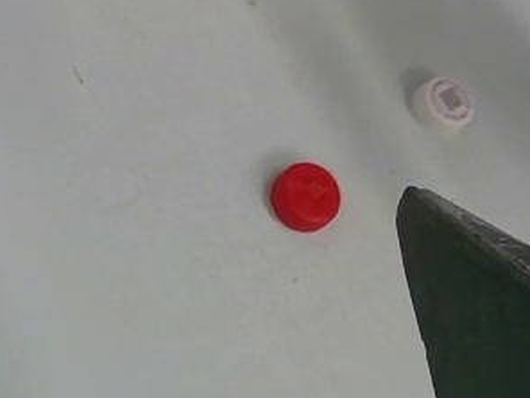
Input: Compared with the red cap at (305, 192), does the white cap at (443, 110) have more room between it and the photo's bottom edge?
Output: yes
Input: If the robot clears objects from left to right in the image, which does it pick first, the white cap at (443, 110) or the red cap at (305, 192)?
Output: the red cap
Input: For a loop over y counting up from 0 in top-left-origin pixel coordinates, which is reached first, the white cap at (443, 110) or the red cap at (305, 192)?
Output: the white cap
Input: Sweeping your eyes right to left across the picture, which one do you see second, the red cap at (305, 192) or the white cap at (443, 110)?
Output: the red cap
